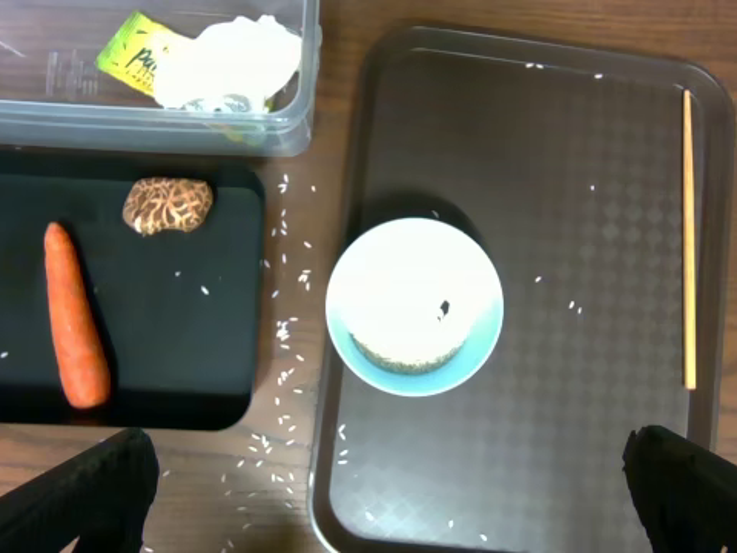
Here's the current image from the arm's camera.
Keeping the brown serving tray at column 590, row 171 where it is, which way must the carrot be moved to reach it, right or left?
Right.
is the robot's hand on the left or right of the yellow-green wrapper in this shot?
Right.
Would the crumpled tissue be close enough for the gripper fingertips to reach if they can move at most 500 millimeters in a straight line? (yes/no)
Yes.
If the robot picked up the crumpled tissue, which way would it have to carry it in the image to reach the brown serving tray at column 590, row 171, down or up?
Down.
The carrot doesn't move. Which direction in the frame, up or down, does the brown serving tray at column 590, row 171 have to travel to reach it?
Down.
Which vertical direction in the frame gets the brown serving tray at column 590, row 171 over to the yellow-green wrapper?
Up.
